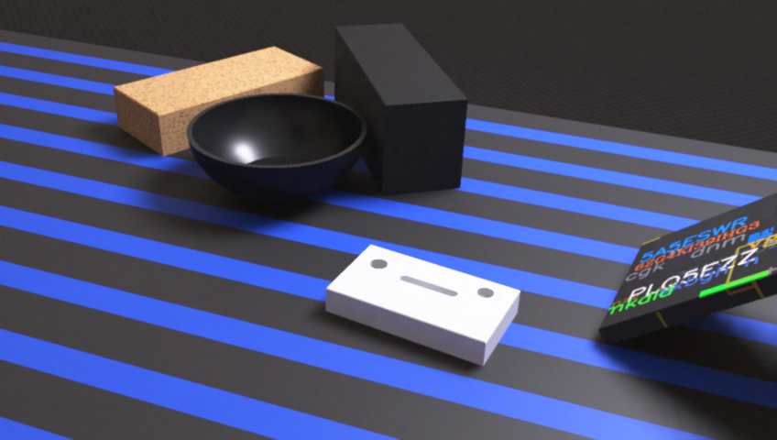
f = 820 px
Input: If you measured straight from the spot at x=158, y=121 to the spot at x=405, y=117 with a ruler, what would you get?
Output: 6 in
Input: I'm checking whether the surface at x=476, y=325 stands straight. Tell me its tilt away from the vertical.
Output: 90 degrees
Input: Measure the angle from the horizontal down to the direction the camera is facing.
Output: 31 degrees
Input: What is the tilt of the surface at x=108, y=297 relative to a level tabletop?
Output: 0 degrees
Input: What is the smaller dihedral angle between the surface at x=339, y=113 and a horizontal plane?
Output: 81 degrees
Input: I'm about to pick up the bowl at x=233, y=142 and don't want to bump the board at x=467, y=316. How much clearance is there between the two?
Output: 2 in
